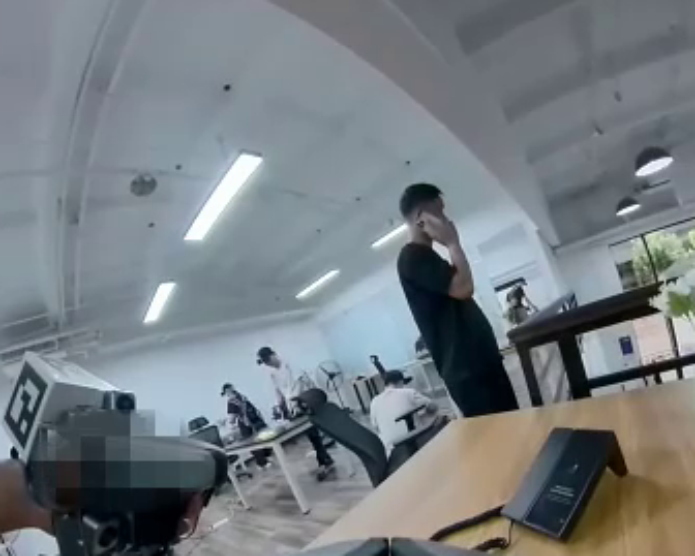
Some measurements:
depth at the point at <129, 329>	16 ft
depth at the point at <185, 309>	18 ft
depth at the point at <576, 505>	1 ft
